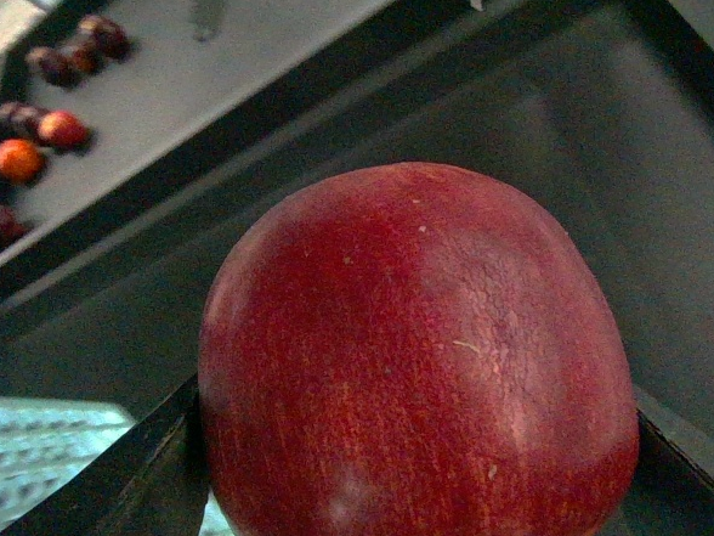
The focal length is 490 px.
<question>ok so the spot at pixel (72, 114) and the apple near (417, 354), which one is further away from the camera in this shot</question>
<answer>spot at pixel (72, 114)</answer>
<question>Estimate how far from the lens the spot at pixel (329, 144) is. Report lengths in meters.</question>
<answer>0.617</answer>
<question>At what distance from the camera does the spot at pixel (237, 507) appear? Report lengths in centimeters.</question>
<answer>7.1</answer>
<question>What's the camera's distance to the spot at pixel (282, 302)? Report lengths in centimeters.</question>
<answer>6.9</answer>
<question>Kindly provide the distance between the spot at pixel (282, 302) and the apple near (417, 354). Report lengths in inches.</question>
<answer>0.8</answer>
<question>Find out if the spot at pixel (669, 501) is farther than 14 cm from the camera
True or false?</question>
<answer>false</answer>
